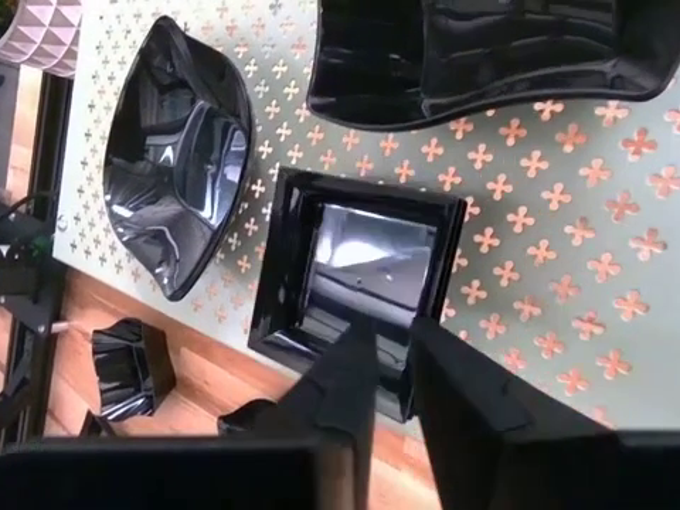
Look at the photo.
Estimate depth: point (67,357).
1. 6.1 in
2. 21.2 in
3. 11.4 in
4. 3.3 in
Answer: 2.
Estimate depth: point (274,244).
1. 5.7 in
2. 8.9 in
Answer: 1.
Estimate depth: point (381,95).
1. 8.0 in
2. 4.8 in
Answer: 2.
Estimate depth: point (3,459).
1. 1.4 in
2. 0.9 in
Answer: 1.
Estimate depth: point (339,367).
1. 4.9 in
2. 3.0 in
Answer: 2.
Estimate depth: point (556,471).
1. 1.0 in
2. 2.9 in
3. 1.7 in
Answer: 3.
